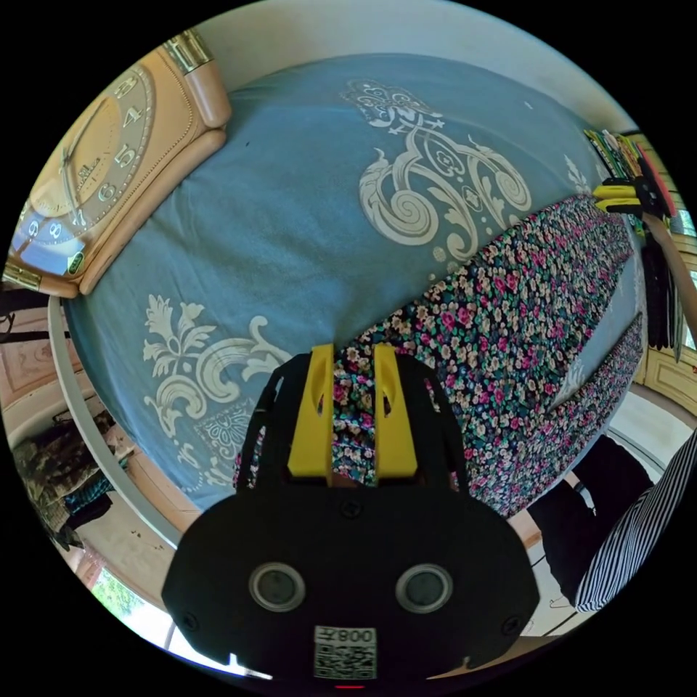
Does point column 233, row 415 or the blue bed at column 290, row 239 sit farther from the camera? As for point column 233, row 415 and the blue bed at column 290, row 239, the farther away is point column 233, row 415.
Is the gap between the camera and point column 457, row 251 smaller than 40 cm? yep
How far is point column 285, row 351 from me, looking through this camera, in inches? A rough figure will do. Seen from the camera, point column 285, row 351 lies at a depth of 9 in.
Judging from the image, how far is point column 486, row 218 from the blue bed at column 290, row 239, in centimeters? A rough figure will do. The blue bed at column 290, row 239 lies at a distance from point column 486, row 218 of about 27 cm.
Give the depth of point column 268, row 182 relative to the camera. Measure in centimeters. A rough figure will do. Along the camera's viewing axis, point column 268, row 182 is 18 cm out.
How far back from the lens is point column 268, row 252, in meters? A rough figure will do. Point column 268, row 252 is at a depth of 0.20 m.
